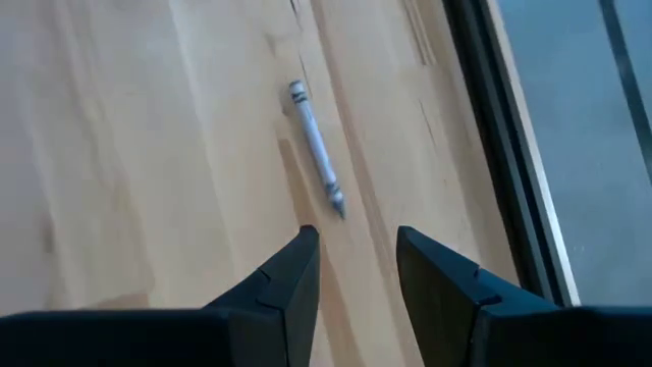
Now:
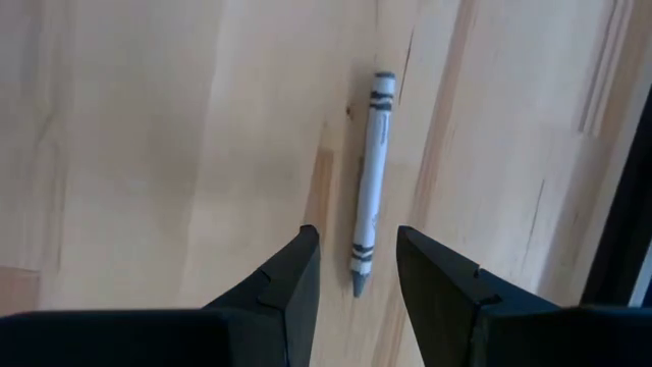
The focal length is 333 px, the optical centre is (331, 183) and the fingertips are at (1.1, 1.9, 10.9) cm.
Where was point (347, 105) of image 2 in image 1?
[282, 109]
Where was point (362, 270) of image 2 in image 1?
[337, 198]
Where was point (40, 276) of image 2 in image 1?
[146, 293]
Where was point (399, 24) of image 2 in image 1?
[290, 52]
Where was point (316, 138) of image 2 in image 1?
[273, 135]
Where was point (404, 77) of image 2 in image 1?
[307, 78]
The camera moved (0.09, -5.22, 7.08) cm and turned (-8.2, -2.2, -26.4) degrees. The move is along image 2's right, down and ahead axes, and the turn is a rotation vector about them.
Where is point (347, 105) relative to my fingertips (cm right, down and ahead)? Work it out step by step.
In image 1: (282, 109)
Lens distortion: small
Corrected for the turn = (282, 109) rotated by (8.2, 2.2, 26.4) degrees = (343, 47)
Disparity in y = 47 - 105 = -58 px
Pixels from centre = 47 - 183 = -136 px
Depth = (focal length * move down - pixels from centre * move ahead) / disparity = (333 * (-5.22) - (-136) * 7.08) / (-58) = (-1738.26 - (-962.88)) / (-58) = -775.38 / (-58) = 13.4 cm
Right of the camera = (x - centre x) * depth / focal length = (347 - 331) * 13.4 / 333 = 0.6 cm
Down from the camera = (y - centre y) * depth / focal length = (105 - 183) * 13.4 / 333 = -3.1 cm
From the fingertips = (right, down, depth) - fingertips = (0.6, -3.1, 13.4) - (1.1, 1.9, 10.9) = (-0.5, -5.0, 2.5) cm
Is that point where the fingertips would close? no
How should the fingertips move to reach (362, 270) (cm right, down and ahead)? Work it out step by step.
In image 1: (337, 198)
Lens distortion: small
Corrected for the turn = (337, 198) rotated by (8.2, 2.2, 26.4) degrees = (353, 156)
Disparity in y = 156 - 270 = -114 px
Pixels from centre = 156 - 183 = -27 px
Depth = (focal length * move down - pixels from centre * move ahead) / disparity = (333 * (-5.22) - (-27) * 7.08) / (-114) = (-1738.26 - (-191.16)) / (-114) = -1547.1 / (-114) = 13.6 cm
Right of the camera = (x - centre x) * depth / focal length = (362 - 331) * 13.6 / 333 = 1.3 cm
Down from the camera = (y - centre y) * depth / focal length = (270 - 183) * 13.6 / 333 = 3.6 cm
From the fingertips = (right, down, depth) - fingertips = (1.3, 3.6, 13.6) - (1.1, 1.9, 10.9) = (0.2, 1.7, 2.7) cm
Is that point where the fingertips would close? no
